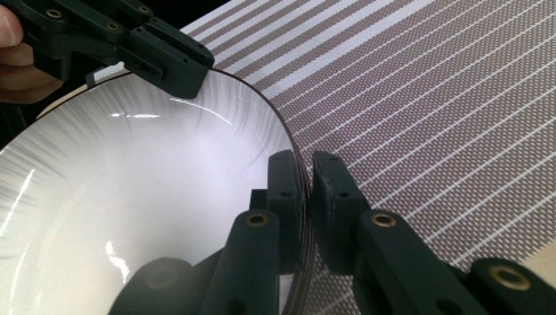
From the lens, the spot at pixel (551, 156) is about 13.3 centimetres away.
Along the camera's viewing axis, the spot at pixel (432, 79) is 17.4 centimetres out.
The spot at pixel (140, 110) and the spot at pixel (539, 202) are 21.8 centimetres apart.
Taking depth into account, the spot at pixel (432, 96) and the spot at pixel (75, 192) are 22.9 centimetres apart.
